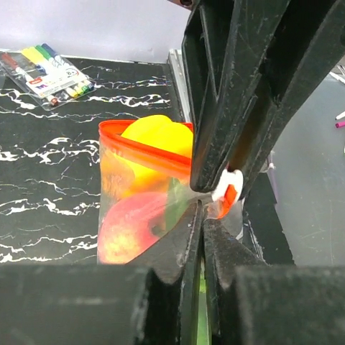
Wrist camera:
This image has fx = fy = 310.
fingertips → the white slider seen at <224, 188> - 0.025 metres
